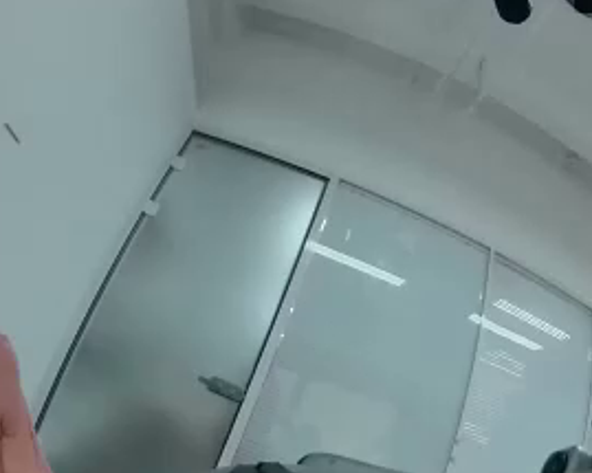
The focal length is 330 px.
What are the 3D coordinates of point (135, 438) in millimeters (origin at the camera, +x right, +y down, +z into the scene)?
(-719, 908, 1213)

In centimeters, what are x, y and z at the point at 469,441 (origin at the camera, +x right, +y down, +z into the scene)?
(94.3, 102.2, 145.5)

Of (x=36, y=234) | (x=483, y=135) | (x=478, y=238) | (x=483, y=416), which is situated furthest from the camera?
(x=483, y=135)

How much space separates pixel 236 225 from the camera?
1776 millimetres

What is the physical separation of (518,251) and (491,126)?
3.409 ft

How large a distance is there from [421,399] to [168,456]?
4.149 feet

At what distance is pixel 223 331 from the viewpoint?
1508 mm

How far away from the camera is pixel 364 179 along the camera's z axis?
6.660 ft

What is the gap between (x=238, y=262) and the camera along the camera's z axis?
1680 mm

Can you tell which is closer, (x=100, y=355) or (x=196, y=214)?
(x=100, y=355)

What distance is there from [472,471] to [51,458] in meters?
2.12

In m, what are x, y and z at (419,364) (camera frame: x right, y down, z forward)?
(0.647, 0.635, 1.596)

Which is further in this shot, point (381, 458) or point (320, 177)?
point (320, 177)

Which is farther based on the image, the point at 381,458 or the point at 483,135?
the point at 483,135

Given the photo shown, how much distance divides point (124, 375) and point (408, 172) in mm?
2001

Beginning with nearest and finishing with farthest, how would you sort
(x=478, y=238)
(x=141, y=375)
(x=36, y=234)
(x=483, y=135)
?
(x=36, y=234) → (x=141, y=375) → (x=478, y=238) → (x=483, y=135)

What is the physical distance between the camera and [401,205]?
78.75 inches

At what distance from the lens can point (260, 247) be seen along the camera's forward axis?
174.0 cm

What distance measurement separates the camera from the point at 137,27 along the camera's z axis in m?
1.20

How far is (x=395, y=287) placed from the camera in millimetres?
1764

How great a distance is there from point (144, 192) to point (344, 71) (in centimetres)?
173.0

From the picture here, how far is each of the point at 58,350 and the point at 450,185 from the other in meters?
2.44

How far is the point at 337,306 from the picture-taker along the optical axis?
1.66 meters
